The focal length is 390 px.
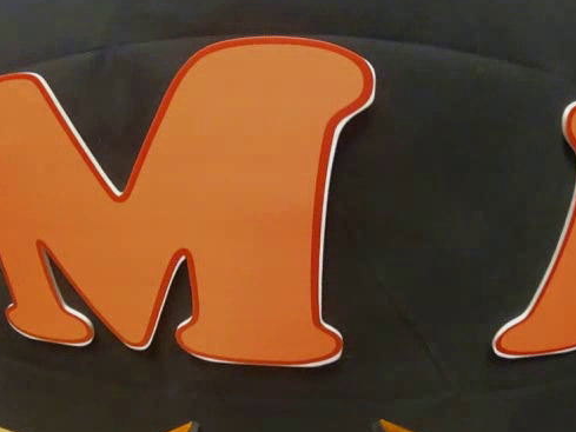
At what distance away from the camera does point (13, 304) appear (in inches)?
12.56

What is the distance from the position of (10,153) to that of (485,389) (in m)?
0.543

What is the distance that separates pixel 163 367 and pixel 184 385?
0.035 meters

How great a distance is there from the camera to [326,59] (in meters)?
0.236

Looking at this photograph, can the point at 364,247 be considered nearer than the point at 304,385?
Yes

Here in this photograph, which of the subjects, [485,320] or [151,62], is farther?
[485,320]

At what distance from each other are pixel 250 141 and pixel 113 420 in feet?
1.475

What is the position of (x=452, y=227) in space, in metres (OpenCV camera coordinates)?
(0.127, 0.007, 0.275)

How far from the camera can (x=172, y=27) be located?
23.2 centimetres

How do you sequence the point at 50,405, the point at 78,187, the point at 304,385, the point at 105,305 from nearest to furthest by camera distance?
the point at 78,187, the point at 105,305, the point at 304,385, the point at 50,405

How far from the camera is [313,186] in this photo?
0.262 metres

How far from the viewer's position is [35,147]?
25.4 centimetres

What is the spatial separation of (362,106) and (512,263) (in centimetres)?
19.3

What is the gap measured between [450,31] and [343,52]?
0.274 feet

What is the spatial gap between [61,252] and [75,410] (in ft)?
1.032

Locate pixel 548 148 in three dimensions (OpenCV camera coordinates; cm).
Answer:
(20.5, -6.9, 25.0)

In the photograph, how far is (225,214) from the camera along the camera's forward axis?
0.269m

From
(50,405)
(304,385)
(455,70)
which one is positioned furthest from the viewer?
(50,405)

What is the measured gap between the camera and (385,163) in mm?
261

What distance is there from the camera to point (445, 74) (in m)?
0.239

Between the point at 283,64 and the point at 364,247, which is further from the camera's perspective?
the point at 364,247

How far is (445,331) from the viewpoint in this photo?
12.25 inches

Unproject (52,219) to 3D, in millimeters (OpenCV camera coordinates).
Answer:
(-195, -4, 275)
